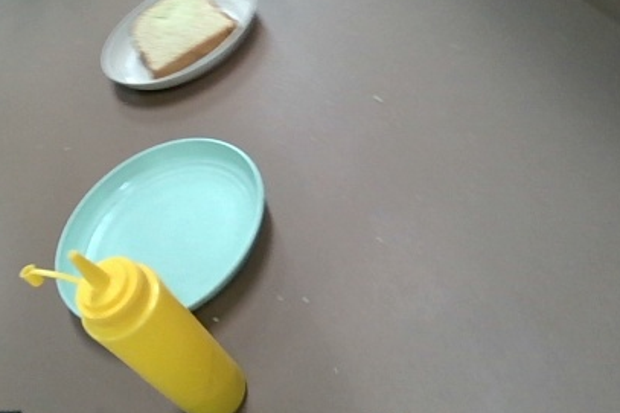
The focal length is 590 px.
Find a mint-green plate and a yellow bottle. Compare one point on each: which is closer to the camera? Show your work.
Mint-green plate: at (178, 208), depth ≈ 54.0 cm
Yellow bottle: at (134, 317), depth ≈ 30.3 cm
Comparison: 30.3 < 54.0
Closer: yellow bottle
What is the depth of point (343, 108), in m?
0.545
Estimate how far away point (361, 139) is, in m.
0.514
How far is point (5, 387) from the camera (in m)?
0.493
